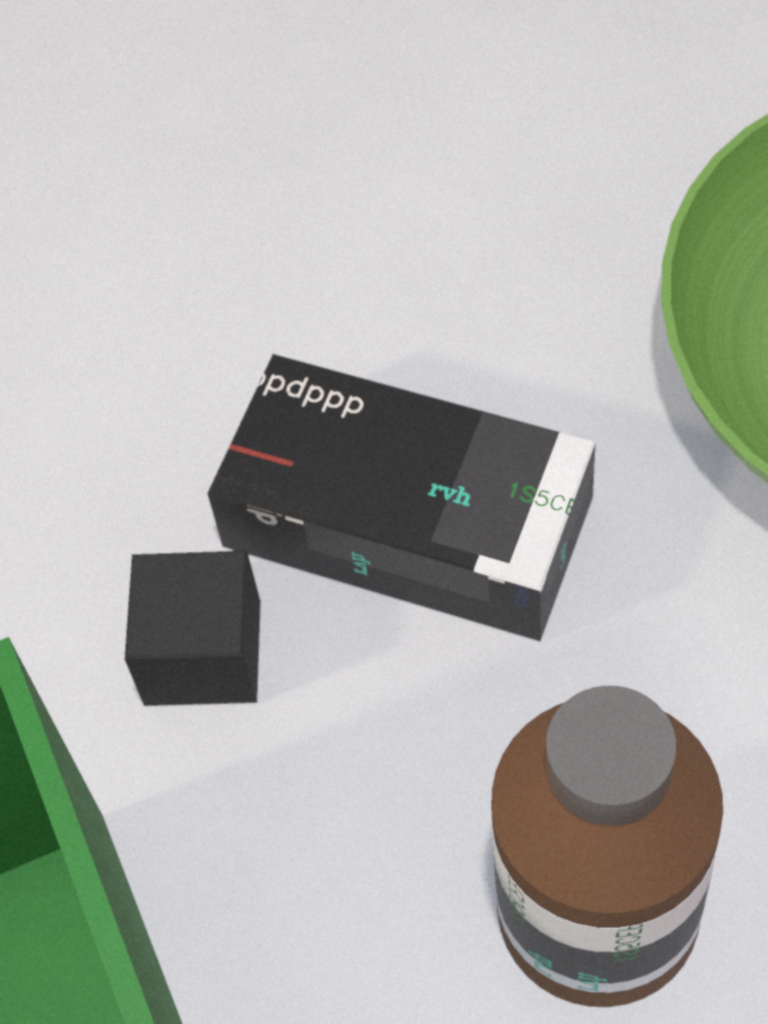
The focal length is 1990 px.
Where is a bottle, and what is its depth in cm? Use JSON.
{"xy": [603, 846], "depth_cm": 47.1}
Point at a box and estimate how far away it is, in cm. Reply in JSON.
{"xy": [405, 495], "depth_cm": 59.4}
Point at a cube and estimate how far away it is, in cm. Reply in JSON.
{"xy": [193, 628], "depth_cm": 57.8}
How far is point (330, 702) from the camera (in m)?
0.60
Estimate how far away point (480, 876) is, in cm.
57.1
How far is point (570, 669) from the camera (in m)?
0.60
